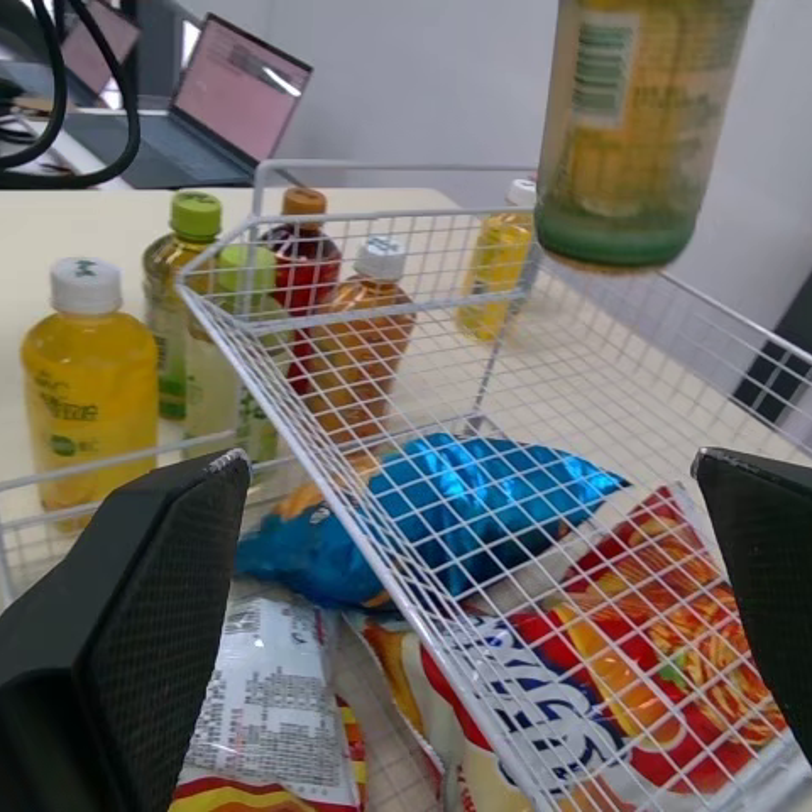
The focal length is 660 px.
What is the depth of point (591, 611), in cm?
28.8
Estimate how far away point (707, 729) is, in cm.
26.5
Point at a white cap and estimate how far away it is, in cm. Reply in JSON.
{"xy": [87, 286], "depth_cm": 29.8}
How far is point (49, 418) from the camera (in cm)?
31.6
